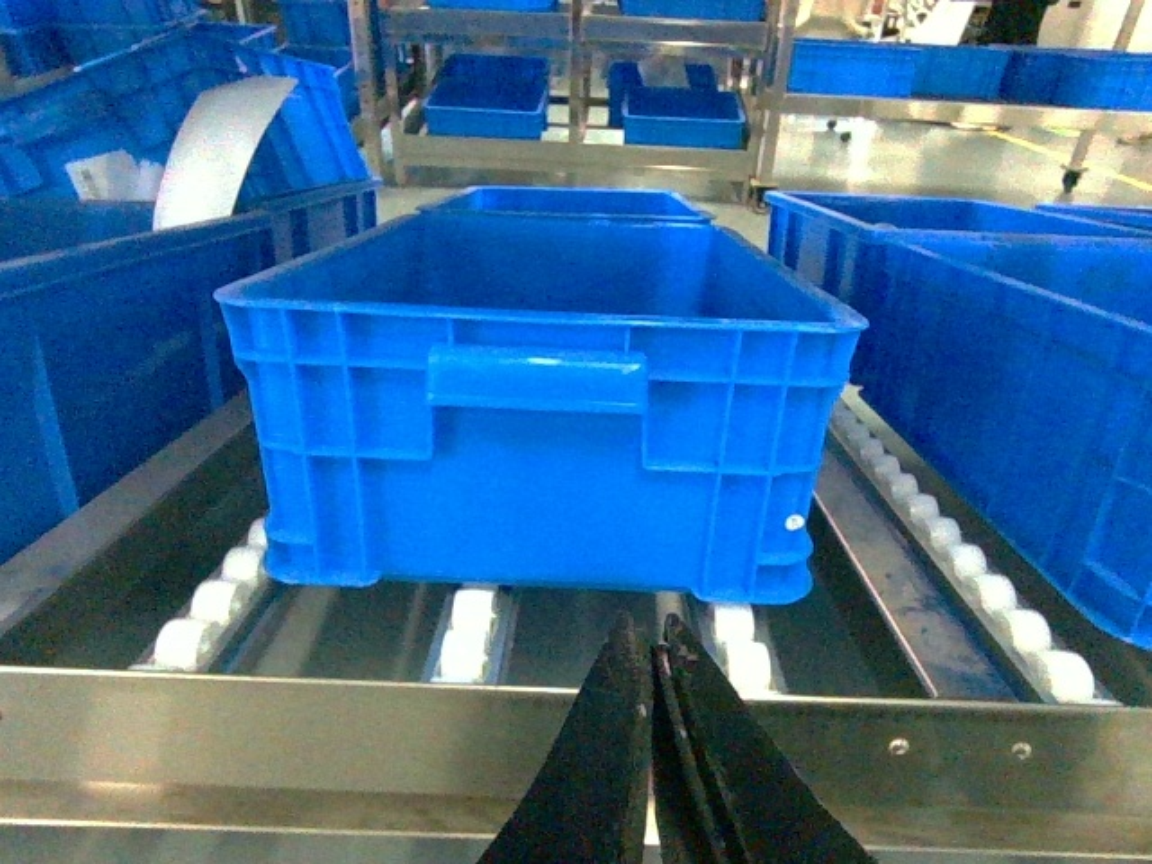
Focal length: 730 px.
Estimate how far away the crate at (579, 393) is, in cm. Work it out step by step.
Real size ≈ 29.1 cm
Edge pixels: (247, 379), (831, 404)
Apparent size = √((831 - 247)² + (404 - 379)²) = 585 px
Distance = focal length × real size / apparent size = 730 × 29.1 / 585 = 36.3 cm
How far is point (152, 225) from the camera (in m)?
0.718
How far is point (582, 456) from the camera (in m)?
0.372
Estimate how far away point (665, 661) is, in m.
0.090
